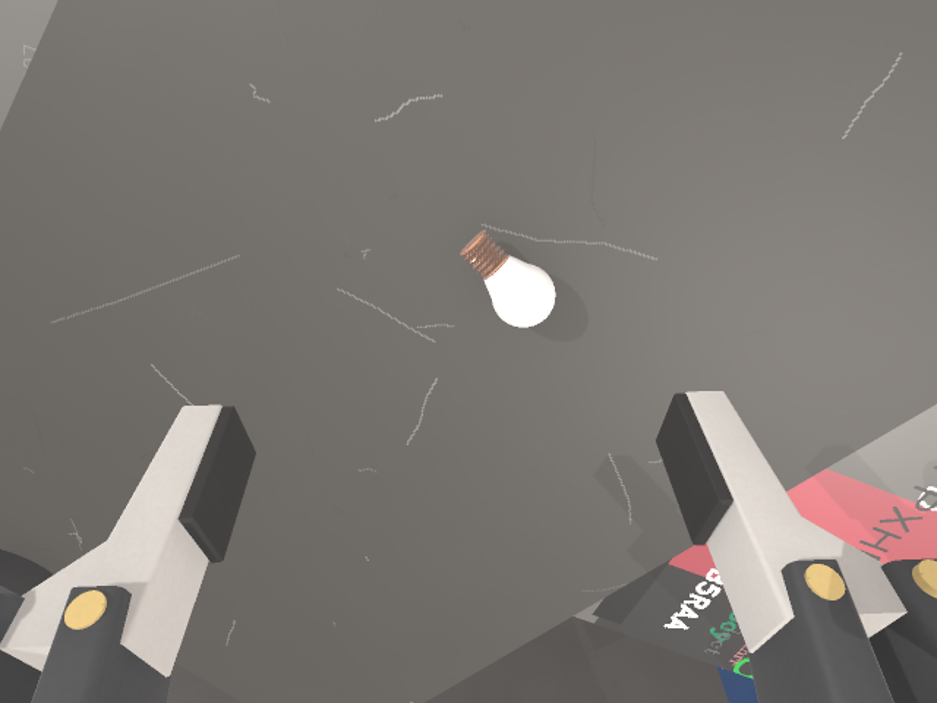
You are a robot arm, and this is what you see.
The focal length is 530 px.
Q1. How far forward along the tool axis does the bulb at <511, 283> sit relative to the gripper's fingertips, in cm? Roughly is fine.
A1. 8 cm

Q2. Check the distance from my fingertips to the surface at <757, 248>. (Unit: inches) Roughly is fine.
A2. 5 in

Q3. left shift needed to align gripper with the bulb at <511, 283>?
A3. Nope

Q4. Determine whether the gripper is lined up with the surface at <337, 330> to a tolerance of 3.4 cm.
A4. Nope

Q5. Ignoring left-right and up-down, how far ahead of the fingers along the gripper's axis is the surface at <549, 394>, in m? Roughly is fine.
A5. 0.08 m

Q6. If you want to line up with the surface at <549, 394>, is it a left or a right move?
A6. Right

